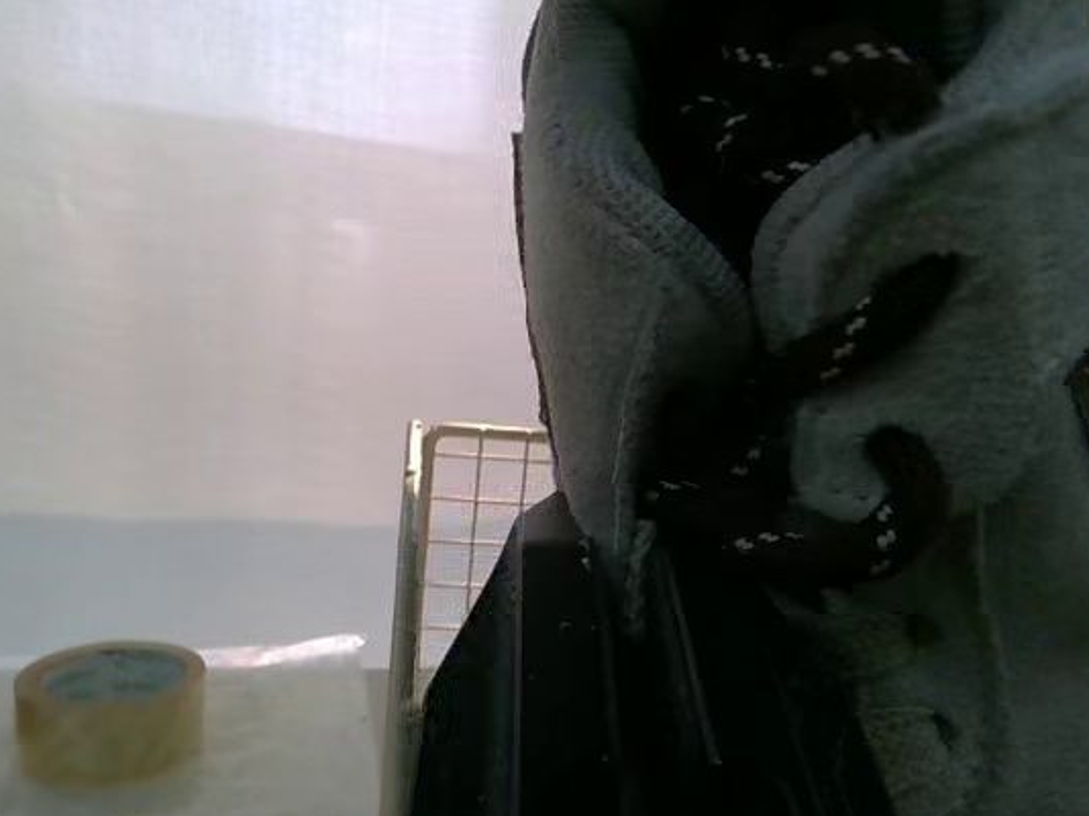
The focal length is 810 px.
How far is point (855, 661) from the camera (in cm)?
7.5
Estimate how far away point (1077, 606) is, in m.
0.08
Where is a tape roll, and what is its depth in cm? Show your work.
Position in the image: (109, 706)
Edge pixels: (15, 714), (202, 714)
Size in the image = 202 − 15 = 187 px
Actual size ≈ 10.3 cm
Distance = focal length × actual size / size in the image = 810 × 10.3 / 187 = 44.6 cm
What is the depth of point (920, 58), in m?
0.07
